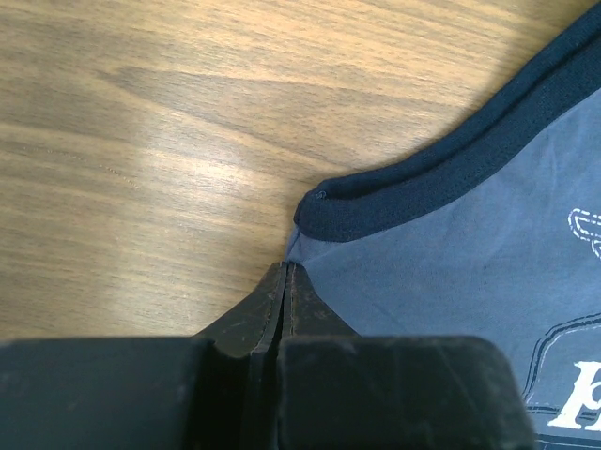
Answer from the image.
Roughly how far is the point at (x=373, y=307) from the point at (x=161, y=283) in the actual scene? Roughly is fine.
around 9 cm
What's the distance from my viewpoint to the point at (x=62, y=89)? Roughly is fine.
around 13 cm
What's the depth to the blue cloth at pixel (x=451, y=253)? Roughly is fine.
around 16 cm
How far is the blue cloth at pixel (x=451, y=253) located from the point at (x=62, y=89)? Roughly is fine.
around 17 cm
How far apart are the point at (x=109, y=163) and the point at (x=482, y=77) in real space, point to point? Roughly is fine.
around 15 cm
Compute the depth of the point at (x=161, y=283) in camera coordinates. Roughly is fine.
around 15 cm
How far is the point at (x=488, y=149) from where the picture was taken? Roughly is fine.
around 14 cm
